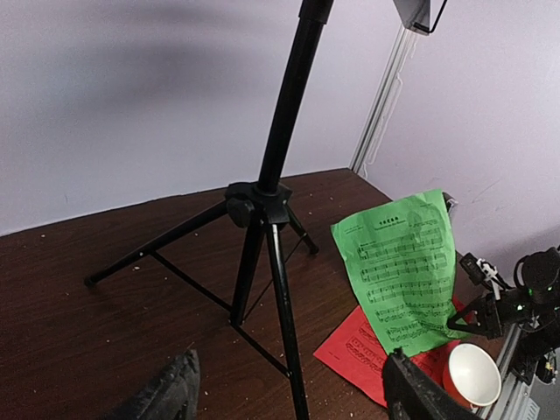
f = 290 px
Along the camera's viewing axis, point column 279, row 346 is 15.8 in out.
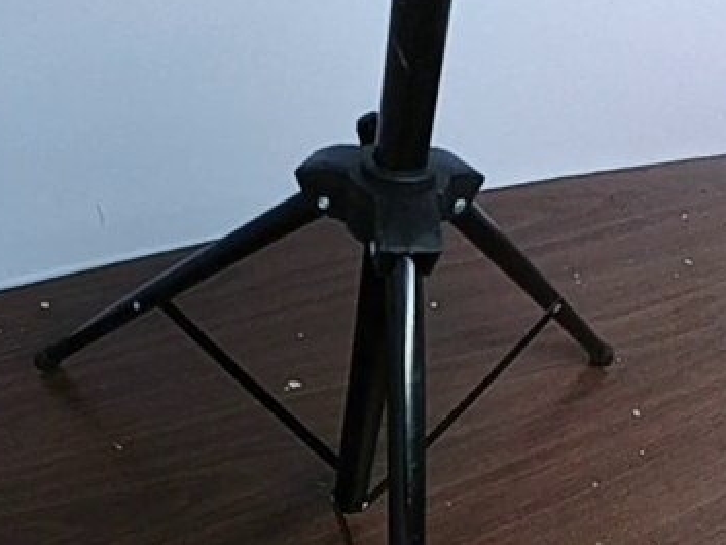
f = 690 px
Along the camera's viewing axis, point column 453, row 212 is 10.2 in out.
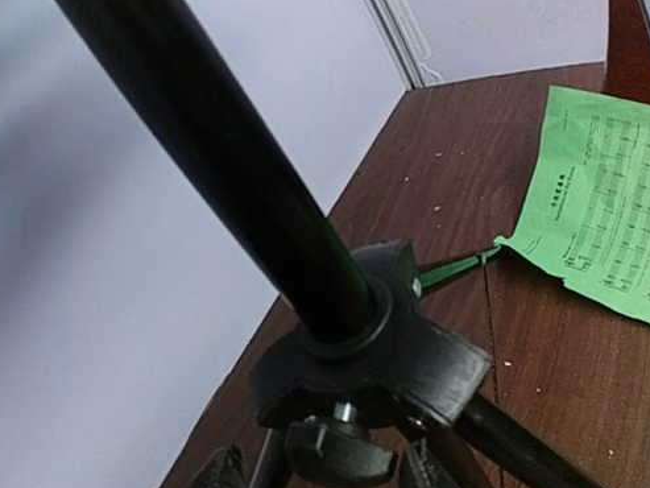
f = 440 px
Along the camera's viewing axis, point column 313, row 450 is 3.5 in out.
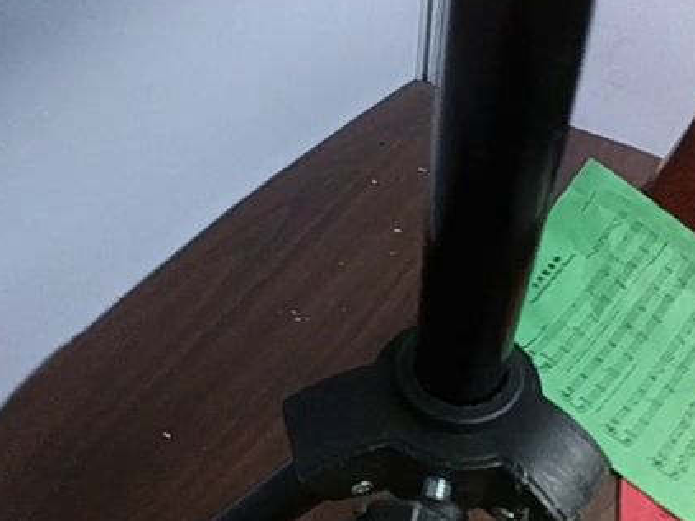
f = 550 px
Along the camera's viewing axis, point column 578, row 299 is 16.6 in out.
